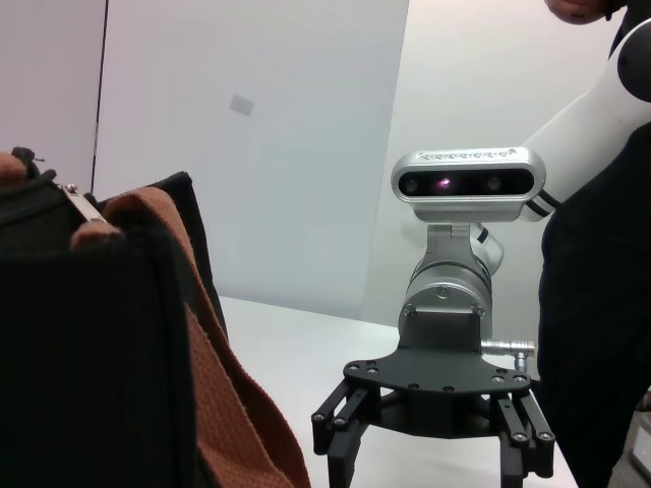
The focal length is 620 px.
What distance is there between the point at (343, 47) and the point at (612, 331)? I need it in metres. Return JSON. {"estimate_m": 0.662}
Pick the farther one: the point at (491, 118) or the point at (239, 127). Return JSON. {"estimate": "point at (491, 118)"}
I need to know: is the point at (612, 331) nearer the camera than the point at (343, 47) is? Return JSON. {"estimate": false}
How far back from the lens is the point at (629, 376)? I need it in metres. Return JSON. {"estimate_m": 1.080}
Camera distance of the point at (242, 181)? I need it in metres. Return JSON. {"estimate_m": 0.873}
